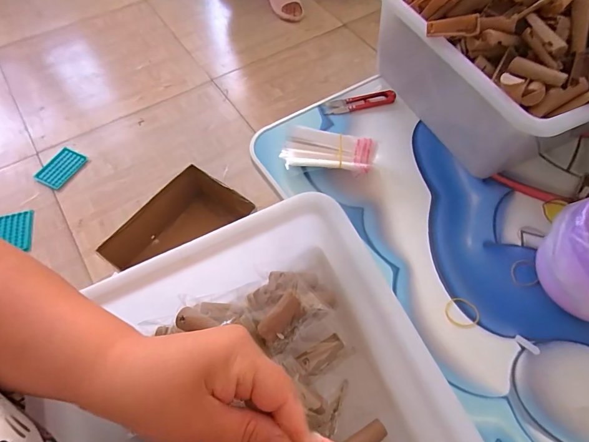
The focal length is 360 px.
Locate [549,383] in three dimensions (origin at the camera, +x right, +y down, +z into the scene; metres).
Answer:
(0.232, 0.148, 0.323)

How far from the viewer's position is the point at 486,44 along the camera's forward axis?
1.195 feet

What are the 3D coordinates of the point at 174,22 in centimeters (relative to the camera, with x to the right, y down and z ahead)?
(-51.7, -85.5, 152.9)

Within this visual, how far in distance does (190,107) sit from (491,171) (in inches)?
40.78

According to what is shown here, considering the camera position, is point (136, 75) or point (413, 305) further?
point (136, 75)

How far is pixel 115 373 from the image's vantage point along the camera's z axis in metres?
0.198

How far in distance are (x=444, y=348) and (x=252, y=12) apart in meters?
1.645

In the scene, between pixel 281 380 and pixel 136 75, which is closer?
pixel 281 380

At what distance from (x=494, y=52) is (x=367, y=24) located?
4.510 ft

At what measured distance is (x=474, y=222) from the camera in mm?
404

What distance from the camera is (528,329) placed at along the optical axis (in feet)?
1.128

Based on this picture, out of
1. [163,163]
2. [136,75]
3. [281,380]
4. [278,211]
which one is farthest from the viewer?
[136,75]

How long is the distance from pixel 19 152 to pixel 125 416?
1211 mm

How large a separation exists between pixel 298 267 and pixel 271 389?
0.604 feet

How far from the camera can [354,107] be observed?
48.6 cm

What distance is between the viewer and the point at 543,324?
1.139 feet

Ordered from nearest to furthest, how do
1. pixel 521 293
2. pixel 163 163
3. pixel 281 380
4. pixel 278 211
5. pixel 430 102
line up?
pixel 281 380, pixel 278 211, pixel 521 293, pixel 430 102, pixel 163 163

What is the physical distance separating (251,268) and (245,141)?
2.834 ft

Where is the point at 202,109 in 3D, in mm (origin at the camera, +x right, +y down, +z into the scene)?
(-314, -380, 1211)

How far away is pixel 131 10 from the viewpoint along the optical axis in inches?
59.73

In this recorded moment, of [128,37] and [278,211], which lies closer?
[278,211]

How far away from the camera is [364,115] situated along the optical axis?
478 mm

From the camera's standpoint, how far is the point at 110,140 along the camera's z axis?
114.0 centimetres
